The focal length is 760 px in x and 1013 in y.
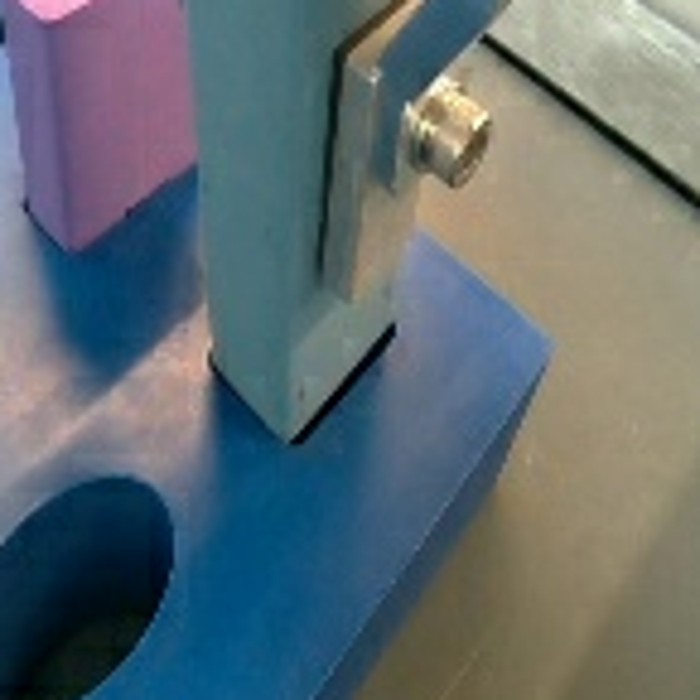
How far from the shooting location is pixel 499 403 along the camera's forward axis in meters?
0.190

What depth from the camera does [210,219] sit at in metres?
0.149

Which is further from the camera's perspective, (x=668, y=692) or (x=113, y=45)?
(x=668, y=692)

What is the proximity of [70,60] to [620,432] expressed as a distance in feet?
0.621

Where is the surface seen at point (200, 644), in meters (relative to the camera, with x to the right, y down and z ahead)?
(-0.029, 0.043, 0.145)

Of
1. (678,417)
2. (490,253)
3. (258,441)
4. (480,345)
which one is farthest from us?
(490,253)

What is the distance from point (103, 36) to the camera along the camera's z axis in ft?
0.517

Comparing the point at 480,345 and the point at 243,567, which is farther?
the point at 480,345

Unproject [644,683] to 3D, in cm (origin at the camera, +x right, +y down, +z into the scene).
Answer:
(7.8, 6.7, 21.2)

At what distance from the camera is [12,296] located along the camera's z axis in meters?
0.173

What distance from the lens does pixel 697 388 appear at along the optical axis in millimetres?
271

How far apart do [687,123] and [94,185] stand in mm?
249

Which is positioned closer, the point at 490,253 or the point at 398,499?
the point at 398,499

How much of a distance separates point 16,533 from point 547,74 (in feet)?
0.913

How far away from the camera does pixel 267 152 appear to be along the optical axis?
126 millimetres

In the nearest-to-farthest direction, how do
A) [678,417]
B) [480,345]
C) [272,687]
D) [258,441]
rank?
1. [272,687]
2. [258,441]
3. [480,345]
4. [678,417]

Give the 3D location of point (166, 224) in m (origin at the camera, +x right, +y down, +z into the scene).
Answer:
(-0.048, -0.024, 0.192)

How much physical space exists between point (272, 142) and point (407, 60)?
0.080ft

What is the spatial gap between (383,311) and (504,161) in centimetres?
15.5

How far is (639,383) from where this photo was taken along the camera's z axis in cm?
26.8

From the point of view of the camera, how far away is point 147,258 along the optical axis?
18.5 cm

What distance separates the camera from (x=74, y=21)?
15.0 cm

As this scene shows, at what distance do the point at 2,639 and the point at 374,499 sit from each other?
8.5 cm
